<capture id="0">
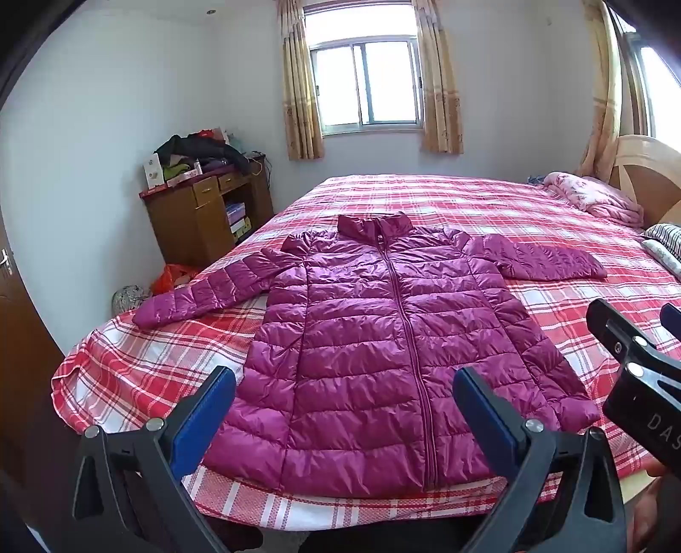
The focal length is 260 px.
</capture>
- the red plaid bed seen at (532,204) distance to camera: 0.910 m
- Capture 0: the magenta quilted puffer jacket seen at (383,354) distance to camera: 0.328 m
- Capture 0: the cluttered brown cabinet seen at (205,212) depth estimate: 1.683 m
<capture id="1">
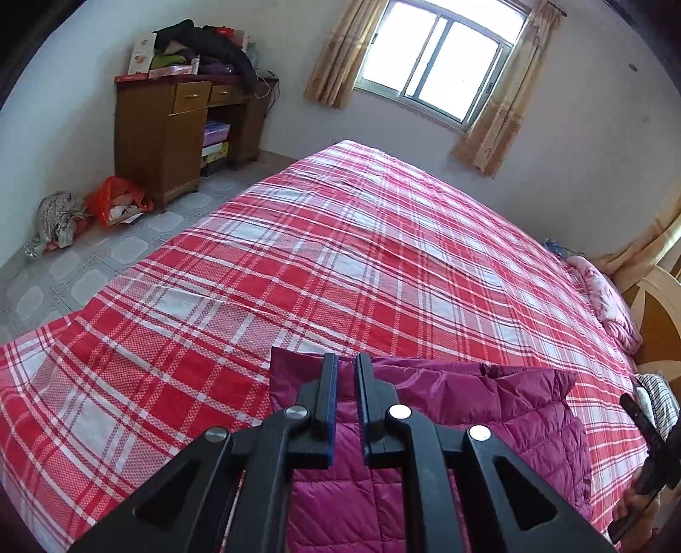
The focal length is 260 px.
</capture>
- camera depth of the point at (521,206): 1.813 m
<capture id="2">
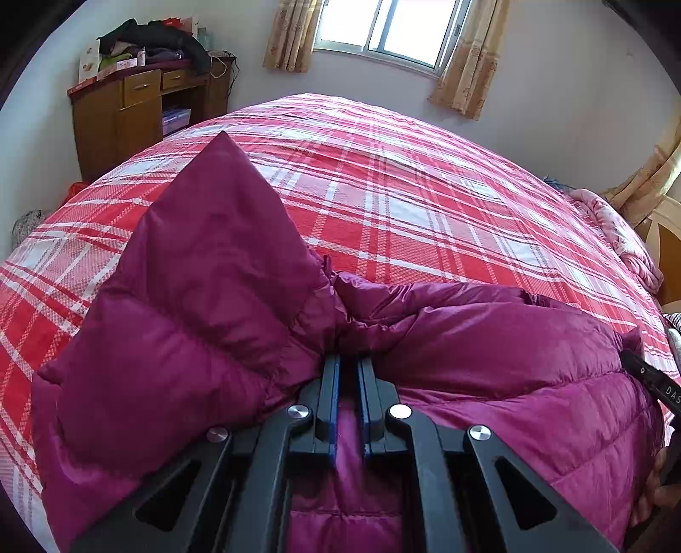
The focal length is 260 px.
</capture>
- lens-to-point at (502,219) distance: 0.324 m
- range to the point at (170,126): 1.175 m
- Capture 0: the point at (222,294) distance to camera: 0.491 m
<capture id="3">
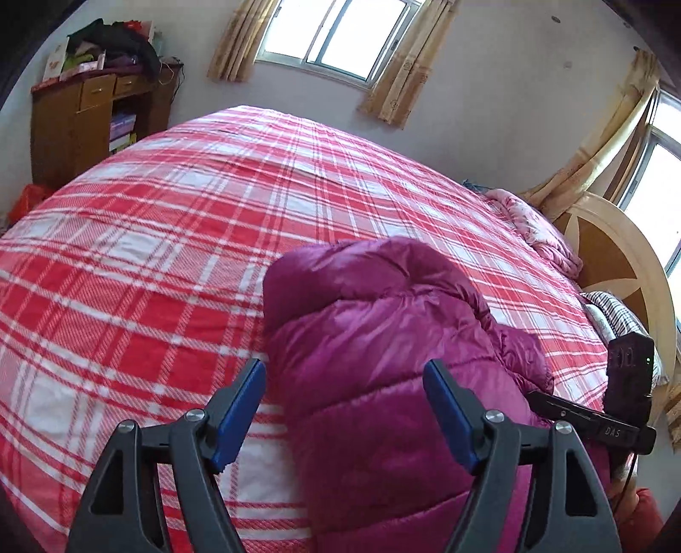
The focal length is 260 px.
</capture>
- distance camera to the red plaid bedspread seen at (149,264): 0.211 m
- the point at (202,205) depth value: 0.315 m
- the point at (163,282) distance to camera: 0.205 m
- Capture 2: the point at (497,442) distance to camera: 0.060 m
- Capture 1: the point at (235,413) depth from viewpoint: 0.201 m
